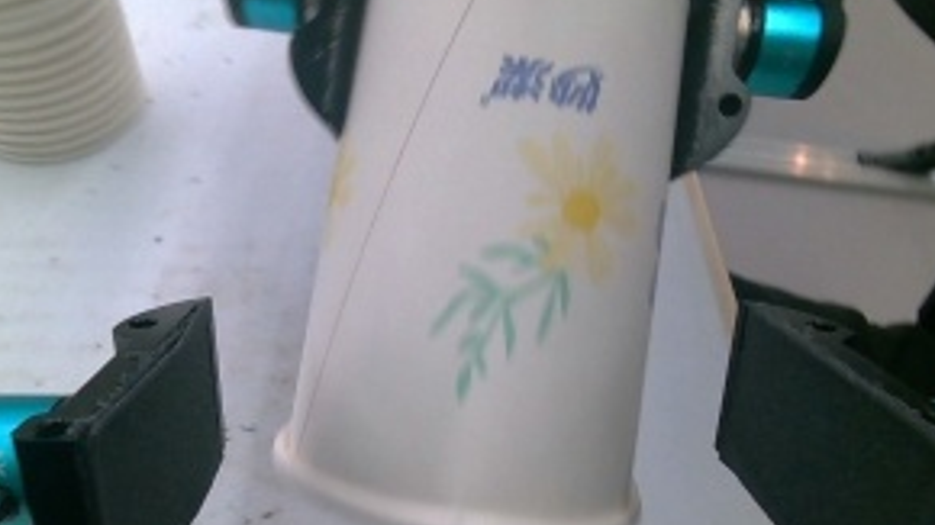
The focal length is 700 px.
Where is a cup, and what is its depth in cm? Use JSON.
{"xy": [501, 272], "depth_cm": 9.5}
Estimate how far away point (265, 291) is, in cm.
23.9
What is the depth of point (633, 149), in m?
0.099
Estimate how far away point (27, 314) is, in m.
0.230
